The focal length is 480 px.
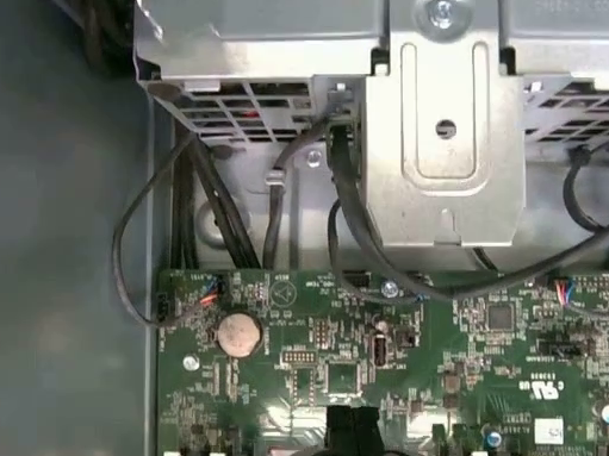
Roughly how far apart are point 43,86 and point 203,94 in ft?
0.162

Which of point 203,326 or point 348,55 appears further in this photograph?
point 203,326

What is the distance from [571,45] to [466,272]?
108mm

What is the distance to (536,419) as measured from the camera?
0.699 feet

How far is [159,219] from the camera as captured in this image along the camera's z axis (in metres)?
0.233

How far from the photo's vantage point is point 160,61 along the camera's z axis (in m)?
0.152

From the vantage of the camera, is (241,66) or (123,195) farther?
(123,195)

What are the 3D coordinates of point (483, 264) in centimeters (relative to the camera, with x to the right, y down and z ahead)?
(8.8, 1.8, 23.0)

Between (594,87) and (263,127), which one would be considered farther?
(263,127)

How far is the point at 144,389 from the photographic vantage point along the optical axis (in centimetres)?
21.7

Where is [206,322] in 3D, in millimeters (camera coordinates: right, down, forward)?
(-46, 45, 226)

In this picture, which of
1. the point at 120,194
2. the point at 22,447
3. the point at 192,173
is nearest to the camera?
the point at 22,447

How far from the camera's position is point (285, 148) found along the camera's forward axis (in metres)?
0.232

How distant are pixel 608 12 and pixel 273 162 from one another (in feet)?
0.504

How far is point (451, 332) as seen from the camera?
218 millimetres

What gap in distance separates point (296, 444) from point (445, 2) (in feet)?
0.633

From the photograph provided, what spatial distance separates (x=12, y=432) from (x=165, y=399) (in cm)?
10.2

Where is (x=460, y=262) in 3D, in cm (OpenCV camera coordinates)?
(7.7, 1.7, 23.1)

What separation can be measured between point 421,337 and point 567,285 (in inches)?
2.67

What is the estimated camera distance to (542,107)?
0.176 m

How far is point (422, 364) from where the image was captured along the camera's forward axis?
0.716 ft

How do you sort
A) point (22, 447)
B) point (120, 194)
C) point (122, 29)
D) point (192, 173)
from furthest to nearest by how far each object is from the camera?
1. point (192, 173)
2. point (120, 194)
3. point (122, 29)
4. point (22, 447)

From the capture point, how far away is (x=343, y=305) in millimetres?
223
